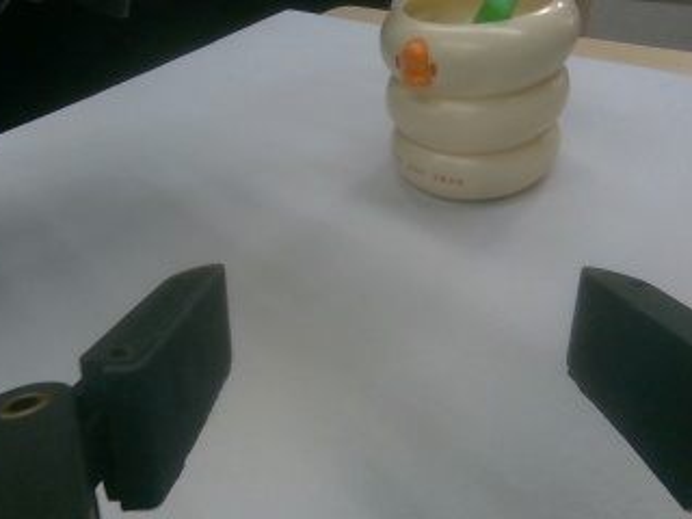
Give the depth of the surface at column 606, row 478 relative to the camera. [centimetres] around 15.9 cm
Compute the depth of the surface at column 158, row 316 in camera coordinates. [centimetres] around 7.7 cm
Does the surface at column 174, row 81 appear closer to the camera than the surface at column 483, row 329 in this picture? Reply YES or NO. NO
Is it the case that the surface at column 610, row 76 lies farther from the camera than the surface at column 234, row 238? Reply YES or NO. YES
Depth reading at the surface at column 163, row 182, in centimetres? around 34.9 cm
Q: distance between the surface at column 234, row 238 and the surface at column 158, row 316, in centimetres? around 21.4 cm
how far away is the surface at column 174, row 81 from the surface at column 606, row 478
[centimetres] around 50.1 cm
